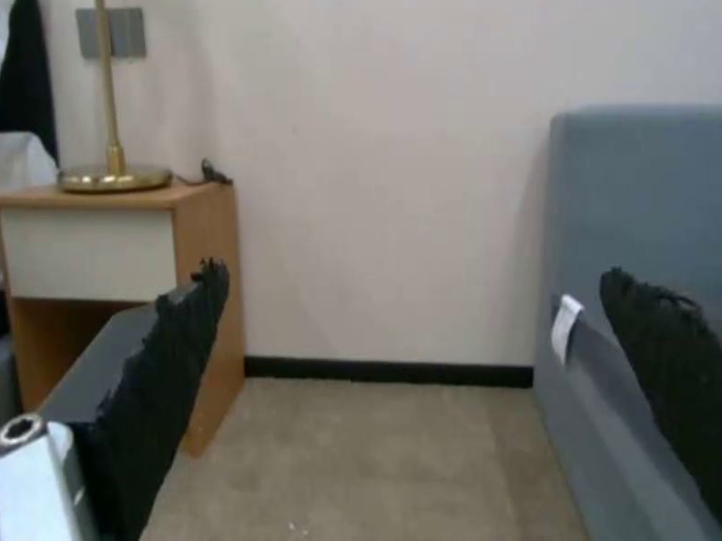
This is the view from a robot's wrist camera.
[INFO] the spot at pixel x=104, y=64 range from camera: 99.5 centimeters.
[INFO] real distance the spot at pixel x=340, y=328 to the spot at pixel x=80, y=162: 79.3 centimeters.
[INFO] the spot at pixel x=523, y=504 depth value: 85.4 centimeters.
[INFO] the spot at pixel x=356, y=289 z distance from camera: 122.7 centimeters.
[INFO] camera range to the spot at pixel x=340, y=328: 124.9 centimeters.
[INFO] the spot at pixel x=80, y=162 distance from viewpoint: 123.7 centimeters.
